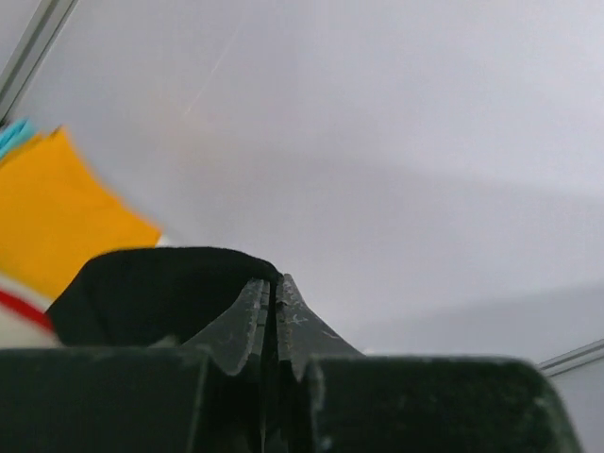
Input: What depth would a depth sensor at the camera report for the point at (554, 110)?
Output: 661mm
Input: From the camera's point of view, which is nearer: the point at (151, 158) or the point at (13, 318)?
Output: The point at (13, 318)
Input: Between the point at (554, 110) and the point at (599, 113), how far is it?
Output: 69mm
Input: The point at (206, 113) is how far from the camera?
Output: 682mm
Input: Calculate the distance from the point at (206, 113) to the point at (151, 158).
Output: 141mm
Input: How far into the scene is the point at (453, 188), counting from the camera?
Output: 742mm
